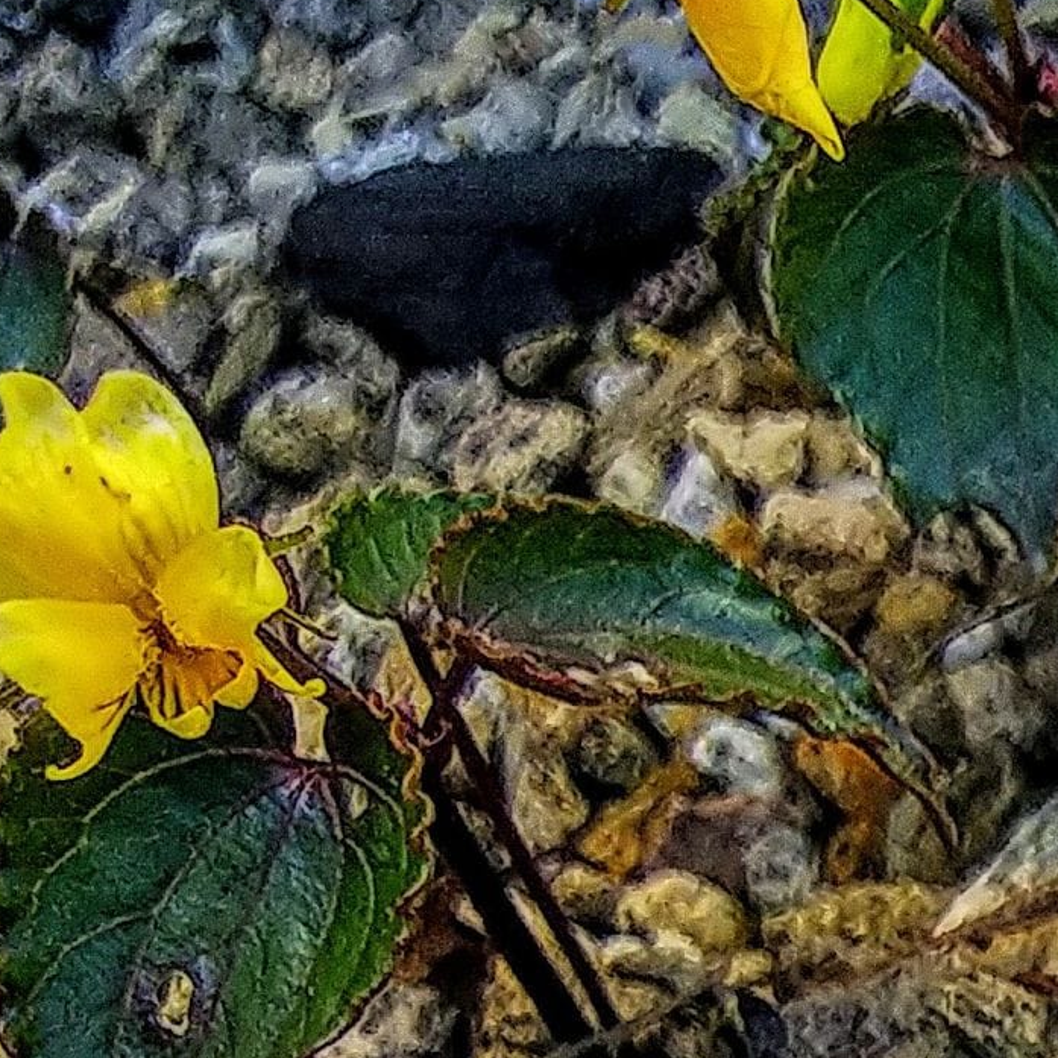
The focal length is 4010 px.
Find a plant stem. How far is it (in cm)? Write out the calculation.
Position in the image: (506, 820)
Edges: (399, 620), (610, 1023)
Size in pixels = sqrt((610 - 399)^2 + (1023 - 620)^2) = 455 px
True size ≈ 1.8 cm
Distance = focal length * true size / size in pixels = 4010 * 1.8 / 455 = 15.9 cm
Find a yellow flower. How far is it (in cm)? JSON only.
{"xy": [81, 559], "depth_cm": 14.6}
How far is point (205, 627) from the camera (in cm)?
14.4
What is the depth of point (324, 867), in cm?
15.0
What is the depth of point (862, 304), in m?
0.16
